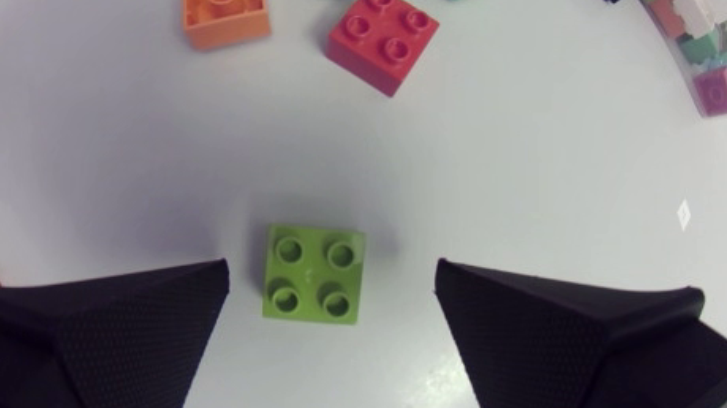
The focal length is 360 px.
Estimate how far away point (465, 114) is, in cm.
14.2
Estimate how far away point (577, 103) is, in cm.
14.8
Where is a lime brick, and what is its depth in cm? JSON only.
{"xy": [315, 272], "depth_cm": 11.3}
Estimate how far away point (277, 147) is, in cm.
13.5
